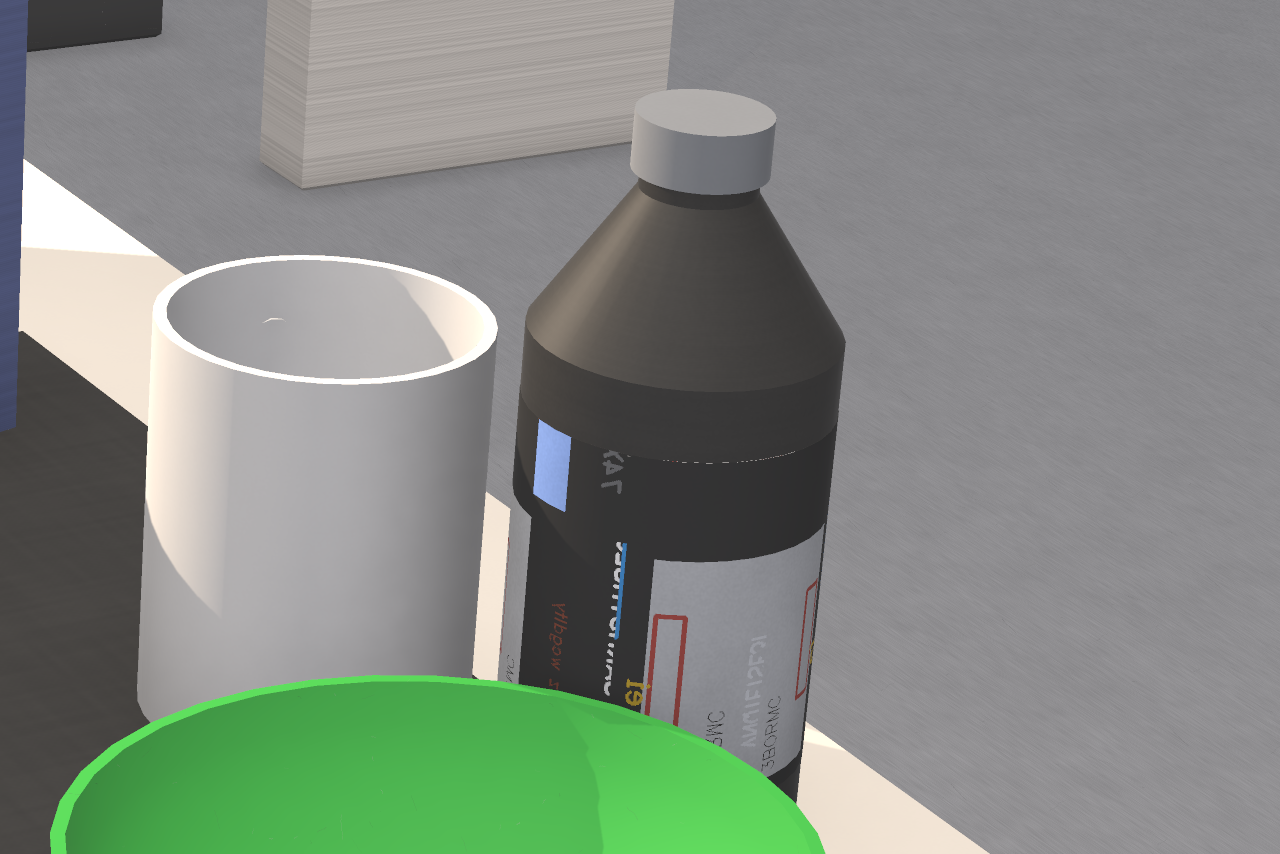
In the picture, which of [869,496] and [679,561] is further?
[869,496]

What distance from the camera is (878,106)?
4122mm

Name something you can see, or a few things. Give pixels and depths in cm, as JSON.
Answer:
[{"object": "bottle", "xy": [678, 449], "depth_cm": 93.9}]

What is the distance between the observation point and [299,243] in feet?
12.066

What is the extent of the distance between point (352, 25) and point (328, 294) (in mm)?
2737

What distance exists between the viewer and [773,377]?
3.082 ft

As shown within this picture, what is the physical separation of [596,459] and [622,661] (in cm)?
4.6

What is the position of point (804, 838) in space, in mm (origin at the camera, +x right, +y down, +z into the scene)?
(34, 84, 912)

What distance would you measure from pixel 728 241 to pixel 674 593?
7.6 centimetres

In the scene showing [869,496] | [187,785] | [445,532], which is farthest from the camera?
[869,496]

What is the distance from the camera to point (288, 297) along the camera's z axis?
3.405 ft

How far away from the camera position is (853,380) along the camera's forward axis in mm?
3501

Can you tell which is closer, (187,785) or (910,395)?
(187,785)

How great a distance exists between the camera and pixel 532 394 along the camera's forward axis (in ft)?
3.140

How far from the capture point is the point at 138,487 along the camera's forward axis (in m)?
1.142

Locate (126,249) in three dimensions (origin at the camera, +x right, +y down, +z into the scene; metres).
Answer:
(-0.149, -0.052, 1.300)

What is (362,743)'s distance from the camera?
3.152 ft

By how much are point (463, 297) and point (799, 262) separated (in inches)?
3.84
